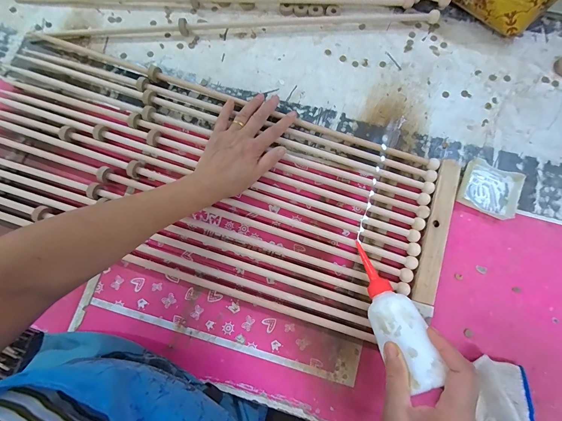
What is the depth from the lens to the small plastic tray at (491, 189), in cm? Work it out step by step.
Edge pixels: (462, 178), (519, 199)
True span across the view ≈ 9.0 cm
Apparent span = √((519 - 462)² + (199 - 178)²) = 61 px
Focal length ≈ 270 px
Distance from the camera = focal length × true span / apparent span = 270 × 9.0 / 61 = 39.8 cm
